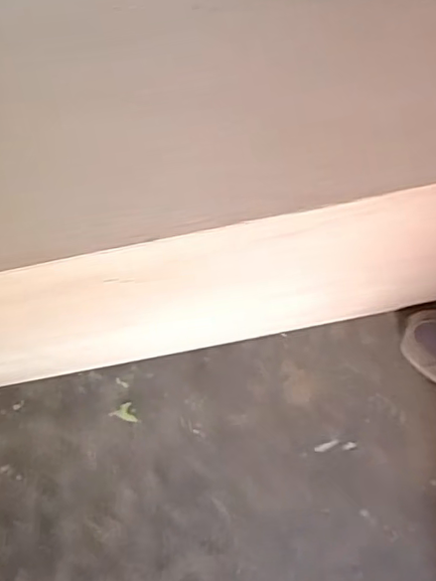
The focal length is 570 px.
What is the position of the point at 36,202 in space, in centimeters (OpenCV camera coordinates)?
(-12.6, -6.2, 39.0)

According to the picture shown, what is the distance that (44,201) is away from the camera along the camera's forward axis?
1.279 feet

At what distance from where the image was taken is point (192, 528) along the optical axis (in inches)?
35.25

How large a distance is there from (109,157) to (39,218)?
0.213 ft

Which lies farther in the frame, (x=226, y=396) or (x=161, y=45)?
(x=226, y=396)

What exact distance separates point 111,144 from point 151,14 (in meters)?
0.113

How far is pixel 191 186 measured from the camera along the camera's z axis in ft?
1.261

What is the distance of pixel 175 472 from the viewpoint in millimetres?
918

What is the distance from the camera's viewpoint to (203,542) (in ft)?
2.923

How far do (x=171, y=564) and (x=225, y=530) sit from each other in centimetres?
9.0

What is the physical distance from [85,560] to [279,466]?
309mm

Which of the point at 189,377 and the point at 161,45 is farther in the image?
the point at 189,377

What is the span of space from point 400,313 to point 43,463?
0.603 metres

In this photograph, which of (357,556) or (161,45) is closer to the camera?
(161,45)

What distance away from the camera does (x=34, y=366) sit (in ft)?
2.982

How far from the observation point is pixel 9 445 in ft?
3.066

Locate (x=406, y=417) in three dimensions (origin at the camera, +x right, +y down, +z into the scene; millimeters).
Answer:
(283, 185, 901)

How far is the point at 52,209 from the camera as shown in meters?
0.388

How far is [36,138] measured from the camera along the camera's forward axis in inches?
15.91

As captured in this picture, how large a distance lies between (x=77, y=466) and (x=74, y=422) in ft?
0.209

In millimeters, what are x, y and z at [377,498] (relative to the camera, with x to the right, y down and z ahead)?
(228, 291, 877)
